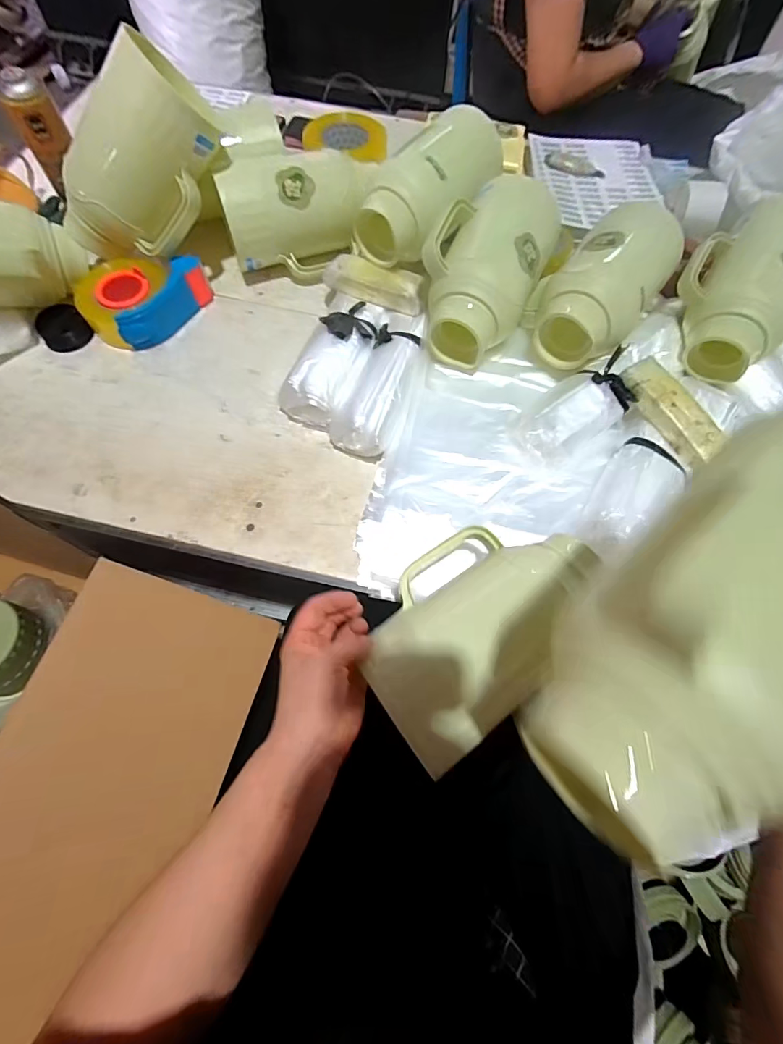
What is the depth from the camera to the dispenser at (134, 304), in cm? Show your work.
Edges: (73, 303), (214, 296)
True size parallel to the image plane ≈ 21.2 cm
Size in the image = √((214 - 73)² + (303 - 296)²) = 141 px
Focal length ≈ 440 px
Distance = focal length × true size / size in the image = 440 × 21.2 / 141 = 66.2 cm
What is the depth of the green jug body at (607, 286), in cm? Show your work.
Edges: (670, 212), (540, 361)
True size parallel to the image plane ≈ 28.1 cm
Size in the image = √((670 - 540)² + (361 - 212)²) = 198 px
Distance = focal length × true size / size in the image = 440 × 28.1 / 198 = 62.4 cm
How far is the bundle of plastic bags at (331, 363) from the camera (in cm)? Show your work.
Edges: (363, 302), (297, 422)
True size parallel to the image plane ≈ 19.4 cm
Size in the image = √((363 - 297)² + (422 - 302)²) = 137 px
Distance = focal length × true size / size in the image = 440 × 19.4 / 137 = 62.3 cm
